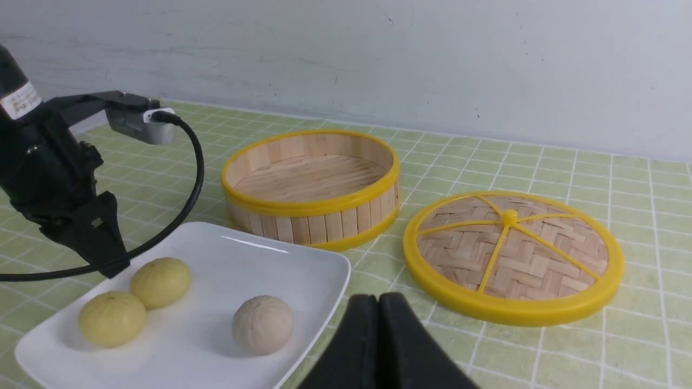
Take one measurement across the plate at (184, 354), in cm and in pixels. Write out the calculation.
Real span ≈ 26.2 cm
Opposite edges: (67, 305), (336, 305)
Apparent span = 336 - 67 = 269 px
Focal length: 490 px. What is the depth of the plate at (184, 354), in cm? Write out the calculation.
Depth = focal length · real span / apparent span = 490 · 26.2 / 269 = 47.7 cm
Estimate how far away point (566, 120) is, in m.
0.767
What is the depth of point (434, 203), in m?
0.613
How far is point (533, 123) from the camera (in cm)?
79.2
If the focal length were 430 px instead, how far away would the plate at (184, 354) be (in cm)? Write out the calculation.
Depth = focal length · real span / apparent span = 430 · 26.2 / 269 = 41.9 cm
